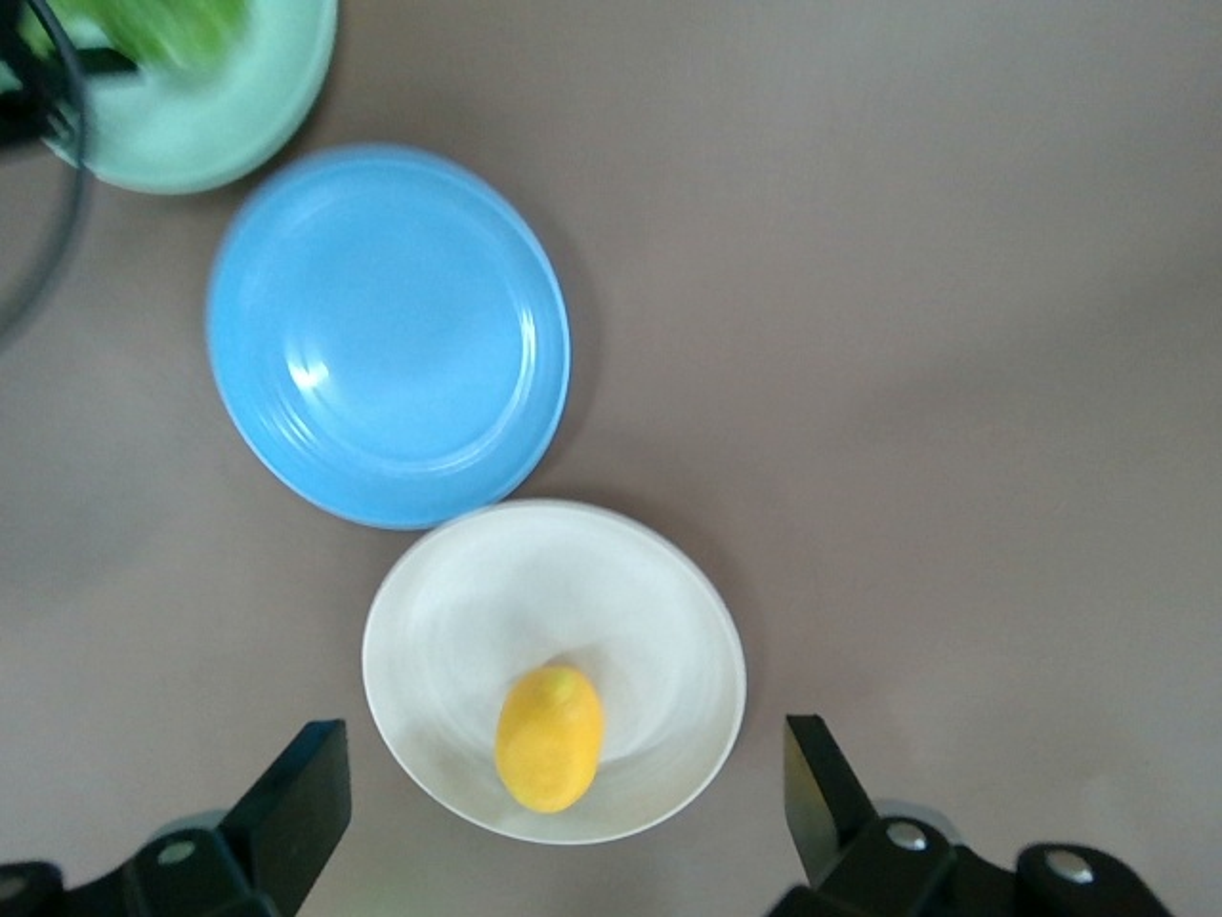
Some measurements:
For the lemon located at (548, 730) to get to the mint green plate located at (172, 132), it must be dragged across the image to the left.
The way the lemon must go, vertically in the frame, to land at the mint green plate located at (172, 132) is up.
